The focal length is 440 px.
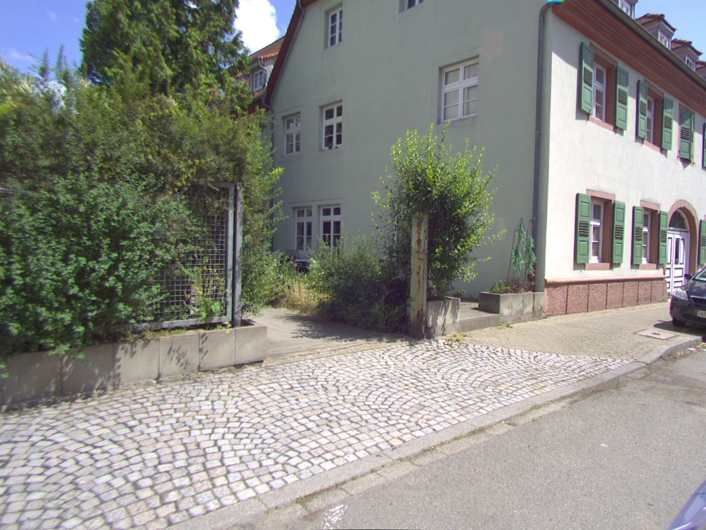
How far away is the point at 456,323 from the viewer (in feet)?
24.3

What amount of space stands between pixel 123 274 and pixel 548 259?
323 inches

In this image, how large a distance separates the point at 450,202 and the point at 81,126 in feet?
16.3

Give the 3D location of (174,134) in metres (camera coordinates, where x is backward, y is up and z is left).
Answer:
(-4.51, 1.27, 1.81)

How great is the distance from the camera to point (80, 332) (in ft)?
13.2

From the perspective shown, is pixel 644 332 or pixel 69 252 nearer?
pixel 69 252

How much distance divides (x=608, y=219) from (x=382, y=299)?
7.30 metres

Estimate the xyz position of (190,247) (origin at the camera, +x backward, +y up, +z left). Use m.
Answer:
(-5.46, 0.21, 1.98)

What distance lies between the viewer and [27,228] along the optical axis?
377 cm

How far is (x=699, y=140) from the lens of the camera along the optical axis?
14826mm

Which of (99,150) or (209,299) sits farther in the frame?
(209,299)

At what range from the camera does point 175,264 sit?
5161 millimetres

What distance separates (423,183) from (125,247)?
4368 mm

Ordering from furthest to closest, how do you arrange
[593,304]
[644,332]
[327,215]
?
[327,215] > [593,304] > [644,332]

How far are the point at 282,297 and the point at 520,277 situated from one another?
17.4 ft

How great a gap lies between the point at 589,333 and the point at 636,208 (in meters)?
6.21

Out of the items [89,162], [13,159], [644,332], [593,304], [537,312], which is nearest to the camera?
[13,159]

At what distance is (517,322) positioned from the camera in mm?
8535

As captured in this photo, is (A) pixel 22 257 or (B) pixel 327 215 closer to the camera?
(A) pixel 22 257

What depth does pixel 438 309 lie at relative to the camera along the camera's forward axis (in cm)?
709

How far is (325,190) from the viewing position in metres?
14.6

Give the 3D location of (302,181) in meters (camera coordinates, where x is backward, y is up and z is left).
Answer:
(-15.46, 2.81, 1.75)

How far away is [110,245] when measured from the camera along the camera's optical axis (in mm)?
4161
